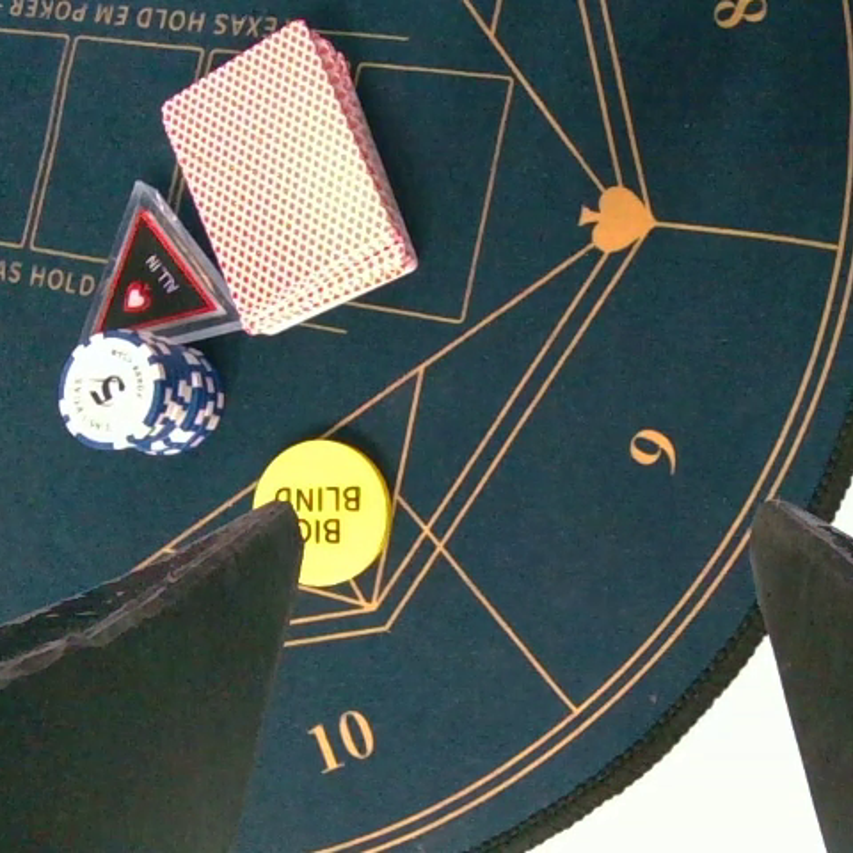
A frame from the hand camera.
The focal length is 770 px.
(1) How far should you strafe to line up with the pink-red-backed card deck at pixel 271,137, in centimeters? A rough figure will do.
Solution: left 9 centimeters
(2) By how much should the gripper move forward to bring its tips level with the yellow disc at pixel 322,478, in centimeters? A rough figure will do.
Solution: 7 centimeters
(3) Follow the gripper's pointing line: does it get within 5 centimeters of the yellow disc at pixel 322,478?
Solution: no
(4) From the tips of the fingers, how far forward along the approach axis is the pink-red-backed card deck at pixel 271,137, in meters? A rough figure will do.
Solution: 0.17 meters
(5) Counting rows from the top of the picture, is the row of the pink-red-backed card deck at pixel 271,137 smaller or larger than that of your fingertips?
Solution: smaller
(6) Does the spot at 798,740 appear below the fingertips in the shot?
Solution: yes
